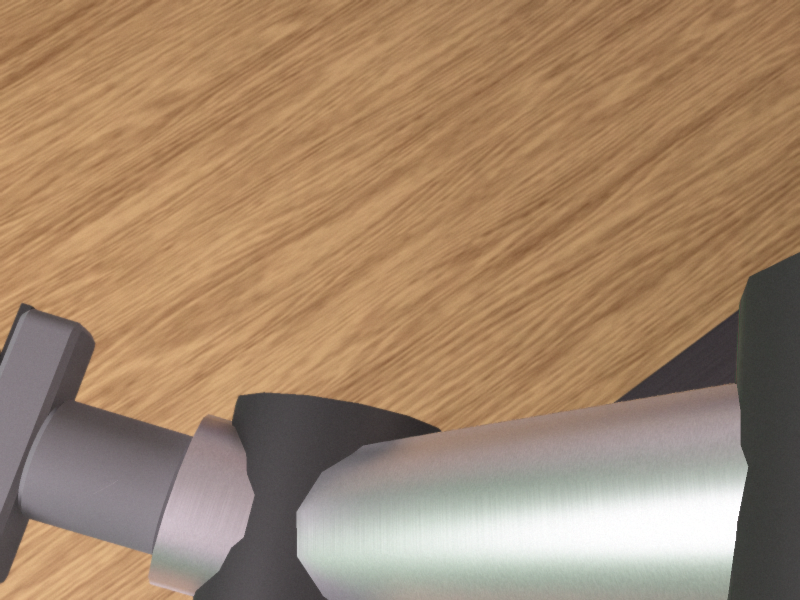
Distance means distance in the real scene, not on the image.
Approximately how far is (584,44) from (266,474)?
1577mm

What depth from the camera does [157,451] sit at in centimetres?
42.6

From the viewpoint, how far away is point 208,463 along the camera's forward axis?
41.5 cm

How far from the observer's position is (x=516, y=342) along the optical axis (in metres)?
1.632

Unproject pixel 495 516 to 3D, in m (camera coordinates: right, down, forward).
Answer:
(0.033, 0.075, 0.322)

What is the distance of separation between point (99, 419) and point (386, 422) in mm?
135

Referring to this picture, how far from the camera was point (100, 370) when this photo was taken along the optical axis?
1.619 m

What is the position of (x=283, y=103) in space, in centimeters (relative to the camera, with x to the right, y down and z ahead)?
(-22.4, -37.8, 177.8)

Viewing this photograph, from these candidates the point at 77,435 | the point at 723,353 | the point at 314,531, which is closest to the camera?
the point at 314,531

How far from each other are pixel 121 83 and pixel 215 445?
60.04 inches

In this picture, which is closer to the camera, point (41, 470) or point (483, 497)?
point (483, 497)

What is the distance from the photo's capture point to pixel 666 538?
0.275 meters

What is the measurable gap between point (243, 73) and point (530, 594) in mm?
1617

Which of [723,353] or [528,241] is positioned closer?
[723,353]

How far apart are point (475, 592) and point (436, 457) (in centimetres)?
5.3

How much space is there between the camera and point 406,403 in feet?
5.246

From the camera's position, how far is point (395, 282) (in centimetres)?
166.7

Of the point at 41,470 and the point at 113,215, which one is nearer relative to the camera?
the point at 41,470

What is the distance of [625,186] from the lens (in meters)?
1.723

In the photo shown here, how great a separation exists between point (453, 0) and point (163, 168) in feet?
2.176

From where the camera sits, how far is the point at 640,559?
0.926 ft

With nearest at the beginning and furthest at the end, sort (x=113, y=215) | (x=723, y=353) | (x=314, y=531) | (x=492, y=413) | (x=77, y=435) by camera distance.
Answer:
(x=314, y=531)
(x=77, y=435)
(x=723, y=353)
(x=492, y=413)
(x=113, y=215)

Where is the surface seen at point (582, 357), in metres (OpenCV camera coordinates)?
(0.320, 0.101, 1.623)
